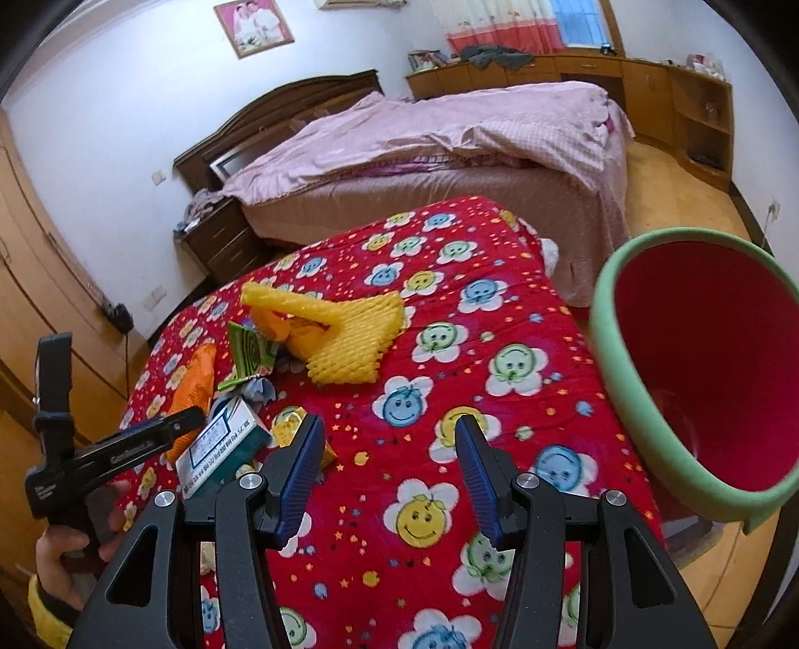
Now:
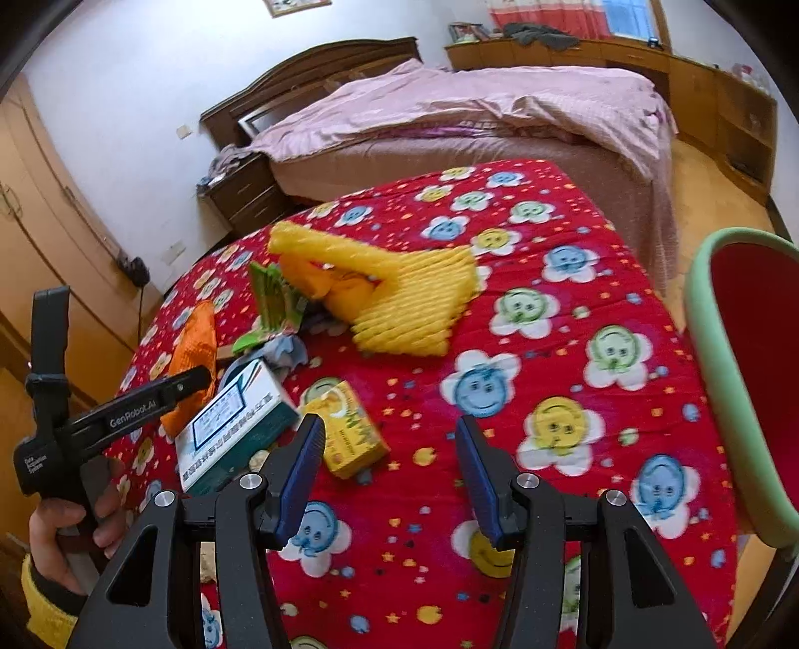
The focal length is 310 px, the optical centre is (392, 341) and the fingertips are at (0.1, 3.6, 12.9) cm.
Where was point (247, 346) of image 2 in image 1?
[229, 387]
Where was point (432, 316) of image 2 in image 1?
[363, 352]
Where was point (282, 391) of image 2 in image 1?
[257, 418]
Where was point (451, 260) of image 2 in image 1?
[382, 305]
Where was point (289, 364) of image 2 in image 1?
[261, 399]
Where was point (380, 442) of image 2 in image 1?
[330, 450]
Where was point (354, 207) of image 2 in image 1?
[312, 259]
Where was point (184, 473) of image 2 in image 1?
[184, 487]
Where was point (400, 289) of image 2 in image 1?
[342, 332]
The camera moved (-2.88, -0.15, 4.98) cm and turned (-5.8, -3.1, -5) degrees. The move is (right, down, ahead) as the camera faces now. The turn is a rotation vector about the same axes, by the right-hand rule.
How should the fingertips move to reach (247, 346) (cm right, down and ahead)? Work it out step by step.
Match in image 1: (229, 387)
Lens distortion: too large to triangulate
Depth by eye: about 19.9 cm
Right of the camera: about -10.1 cm
Down from the camera: about 0.3 cm
From the fingertips = (right, down, depth) - fingertips = (-10.1, 0.3, 19.9) - (0.1, 3.6, 12.9) = (-10.2, -3.3, 7.0) cm
Between the fingers? no
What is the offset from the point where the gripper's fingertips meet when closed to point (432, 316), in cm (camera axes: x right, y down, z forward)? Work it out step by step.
Match in image 1: (363, 352)
Lens distortion: small
Corrected for the turn = (363, 352) rotated by (5.8, 3.1, 5) degrees = (380, 319)
Parallax in x = 380 - 432 = -52 px
Pixels from centre = 380 - 392 = -12 px
Depth = (focal length * move right - pixels from centre * move ahead) / parallax = (310 * (-2.88) - (-12) * 4.98) / (-52) = (-892.8 - (-59.76)) / (-52) = -833.04 / (-52) = 16.0 cm
Right of the camera = (x - centre x) * depth / focal length = (432 - 392) * 16.0 / 310 = 2.1 cm
Down from the camera = (y - centre y) * depth / focal length = (316 - 341) * 16.0 / 310 = -1.3 cm
From the fingertips = (right, down, depth) - fingertips = (2.1, -1.3, 16.0) - (0.1, 3.6, 12.9) = (2.0, -4.9, 3.1) cm
Between the fingers? no
